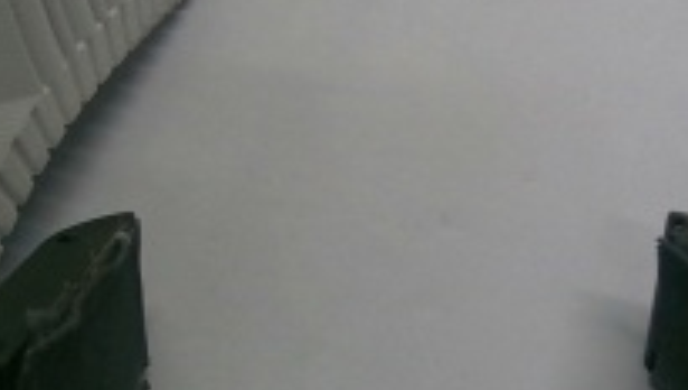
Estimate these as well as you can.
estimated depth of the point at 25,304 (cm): 7
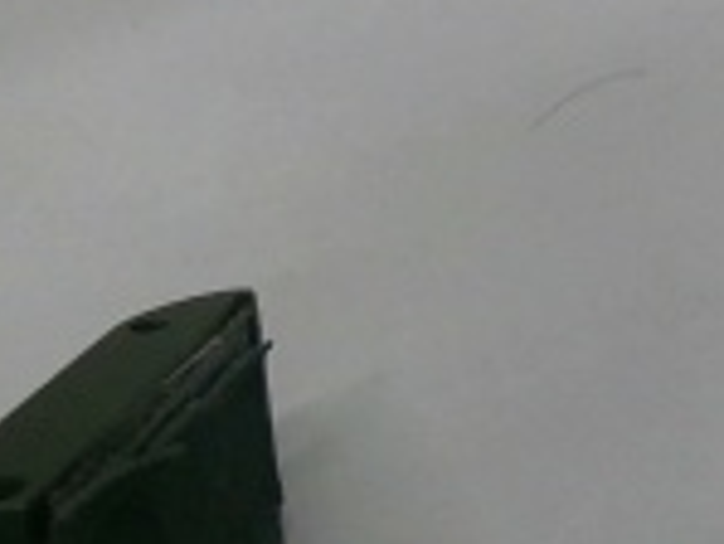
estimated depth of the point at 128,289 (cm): 13
